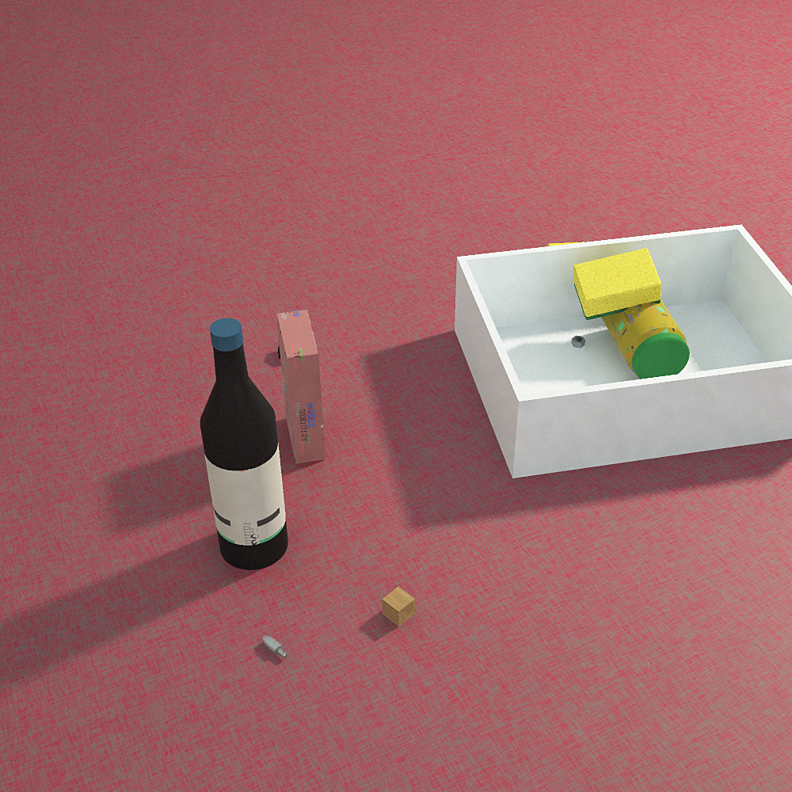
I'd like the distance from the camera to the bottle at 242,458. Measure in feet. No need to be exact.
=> 4 feet
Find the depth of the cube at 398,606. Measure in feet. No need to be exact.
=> 4 feet
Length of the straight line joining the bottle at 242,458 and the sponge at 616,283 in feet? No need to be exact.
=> 2 feet
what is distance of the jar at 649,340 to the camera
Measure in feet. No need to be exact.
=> 5 feet
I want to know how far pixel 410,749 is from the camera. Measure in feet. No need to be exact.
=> 3 feet
